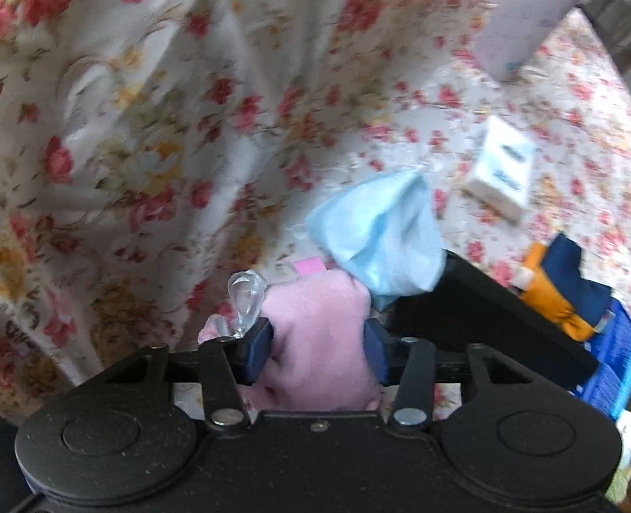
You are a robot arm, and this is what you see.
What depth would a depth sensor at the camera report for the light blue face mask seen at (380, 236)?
15 cm.
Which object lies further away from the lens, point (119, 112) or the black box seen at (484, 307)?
The black box seen at (484, 307).
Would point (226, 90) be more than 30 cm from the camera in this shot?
No.
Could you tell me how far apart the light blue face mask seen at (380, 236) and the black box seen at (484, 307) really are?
7 cm.
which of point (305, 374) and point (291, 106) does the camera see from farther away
Point (291, 106).
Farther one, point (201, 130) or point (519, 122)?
Point (519, 122).
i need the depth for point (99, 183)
9 cm.
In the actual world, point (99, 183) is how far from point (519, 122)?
34 cm.
